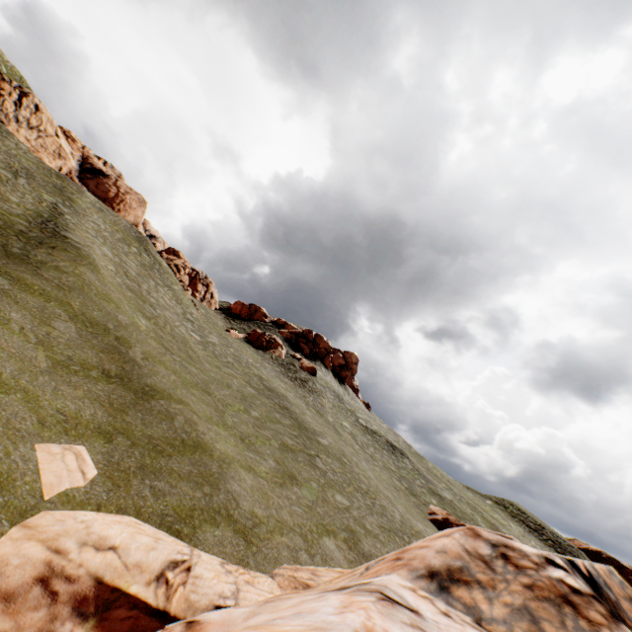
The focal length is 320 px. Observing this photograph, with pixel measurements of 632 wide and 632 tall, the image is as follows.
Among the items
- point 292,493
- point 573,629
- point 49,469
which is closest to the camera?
point 573,629

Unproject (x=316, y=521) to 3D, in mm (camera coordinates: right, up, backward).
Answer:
(22, -9076, -13930)

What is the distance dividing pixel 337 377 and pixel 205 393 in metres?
44.3

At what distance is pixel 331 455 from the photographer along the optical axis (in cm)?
2278

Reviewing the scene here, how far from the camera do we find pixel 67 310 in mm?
13836

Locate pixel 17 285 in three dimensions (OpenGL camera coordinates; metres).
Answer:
(-11.97, 1.21, -12.66)

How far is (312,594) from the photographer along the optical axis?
251 inches

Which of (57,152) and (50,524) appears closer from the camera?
(50,524)

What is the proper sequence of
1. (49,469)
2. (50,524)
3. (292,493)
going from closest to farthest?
(50,524) < (49,469) < (292,493)

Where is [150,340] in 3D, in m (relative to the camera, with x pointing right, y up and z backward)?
(-9.71, -1.42, -18.55)

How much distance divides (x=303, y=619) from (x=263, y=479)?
38.1 ft

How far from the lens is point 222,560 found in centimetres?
851

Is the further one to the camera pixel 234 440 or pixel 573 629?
pixel 234 440

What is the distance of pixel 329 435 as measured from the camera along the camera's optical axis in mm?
26484

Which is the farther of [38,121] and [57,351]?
[38,121]

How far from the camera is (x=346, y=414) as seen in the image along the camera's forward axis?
42.0 metres

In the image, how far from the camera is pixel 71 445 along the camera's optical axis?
8.77m

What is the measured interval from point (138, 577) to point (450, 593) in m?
6.11

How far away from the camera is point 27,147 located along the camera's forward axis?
36219mm

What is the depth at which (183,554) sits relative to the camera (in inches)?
296

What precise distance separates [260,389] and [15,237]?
19.2 meters

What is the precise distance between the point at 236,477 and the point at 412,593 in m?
8.76

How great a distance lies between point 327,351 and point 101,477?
50.0 metres
